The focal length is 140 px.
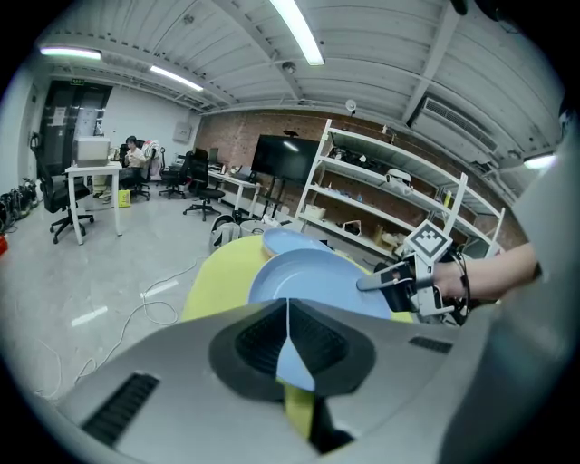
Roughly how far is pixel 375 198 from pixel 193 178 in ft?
10.018

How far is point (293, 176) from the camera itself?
2.069m

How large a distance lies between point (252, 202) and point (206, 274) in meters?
2.807

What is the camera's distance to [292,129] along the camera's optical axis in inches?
92.83

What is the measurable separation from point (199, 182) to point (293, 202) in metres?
1.672

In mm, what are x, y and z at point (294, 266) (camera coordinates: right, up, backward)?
(14, -69, -262)

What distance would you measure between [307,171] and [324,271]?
1.969 m

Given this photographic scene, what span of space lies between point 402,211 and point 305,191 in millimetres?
1635

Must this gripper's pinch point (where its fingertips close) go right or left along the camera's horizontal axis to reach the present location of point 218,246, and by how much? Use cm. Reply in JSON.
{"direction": "left", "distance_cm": 71.9}

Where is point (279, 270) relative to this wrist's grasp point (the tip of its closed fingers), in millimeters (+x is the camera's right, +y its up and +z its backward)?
(-23, -20, -139)

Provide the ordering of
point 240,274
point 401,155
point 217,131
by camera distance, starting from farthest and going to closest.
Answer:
point 217,131 → point 401,155 → point 240,274

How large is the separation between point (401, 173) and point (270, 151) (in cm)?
198.7

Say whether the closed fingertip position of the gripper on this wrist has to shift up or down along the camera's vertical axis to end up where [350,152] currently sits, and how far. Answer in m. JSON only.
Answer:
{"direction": "up", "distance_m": 1.122}

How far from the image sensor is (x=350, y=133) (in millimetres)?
1437

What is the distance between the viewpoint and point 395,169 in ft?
4.452

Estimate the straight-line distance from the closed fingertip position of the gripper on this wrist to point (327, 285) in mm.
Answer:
168

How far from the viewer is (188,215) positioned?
2071 millimetres

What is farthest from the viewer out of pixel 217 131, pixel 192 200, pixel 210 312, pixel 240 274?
pixel 217 131

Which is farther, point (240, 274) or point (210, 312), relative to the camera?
point (240, 274)

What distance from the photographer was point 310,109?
6.819ft

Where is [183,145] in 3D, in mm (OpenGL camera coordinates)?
(-3474, 2885, -3460)

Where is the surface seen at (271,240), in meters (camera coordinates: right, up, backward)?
(-0.053, -0.030, -0.442)

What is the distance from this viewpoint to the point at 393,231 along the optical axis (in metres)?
1.917

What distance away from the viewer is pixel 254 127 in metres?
2.701

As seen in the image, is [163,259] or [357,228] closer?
[163,259]

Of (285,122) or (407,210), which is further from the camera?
(285,122)

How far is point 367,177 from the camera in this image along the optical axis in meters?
1.613
